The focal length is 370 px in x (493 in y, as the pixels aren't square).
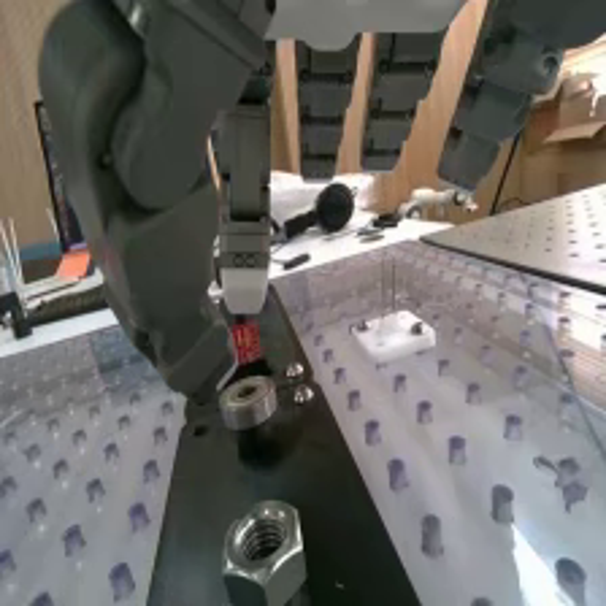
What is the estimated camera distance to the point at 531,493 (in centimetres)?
11.5

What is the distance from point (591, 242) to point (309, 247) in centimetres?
64.6

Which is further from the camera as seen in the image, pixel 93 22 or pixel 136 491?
pixel 136 491

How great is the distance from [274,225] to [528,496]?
1.051m

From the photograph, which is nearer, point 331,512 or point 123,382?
point 331,512

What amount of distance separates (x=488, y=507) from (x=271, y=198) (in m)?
1.031

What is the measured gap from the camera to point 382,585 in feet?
0.302

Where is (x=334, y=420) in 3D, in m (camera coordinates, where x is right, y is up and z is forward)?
(0.011, -0.038, 0.156)

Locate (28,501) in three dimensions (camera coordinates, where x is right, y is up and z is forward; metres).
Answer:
(-0.127, -0.069, 0.167)

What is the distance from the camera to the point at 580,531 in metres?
0.102

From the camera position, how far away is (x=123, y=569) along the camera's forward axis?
0.405 ft

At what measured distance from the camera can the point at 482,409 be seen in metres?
0.154

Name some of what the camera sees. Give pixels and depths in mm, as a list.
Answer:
- hex nut (277,585): 81 mm
- small bolts (304,393): 177 mm
- dark plate (347,547): 103 mm
- bearing (250,401): 147 mm

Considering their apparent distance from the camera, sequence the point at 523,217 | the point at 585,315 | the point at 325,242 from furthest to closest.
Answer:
the point at 325,242, the point at 523,217, the point at 585,315

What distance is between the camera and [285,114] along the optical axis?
2.431 meters

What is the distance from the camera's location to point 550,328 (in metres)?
0.199

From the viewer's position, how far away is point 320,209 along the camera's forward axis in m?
1.019

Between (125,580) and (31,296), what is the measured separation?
53.35 inches
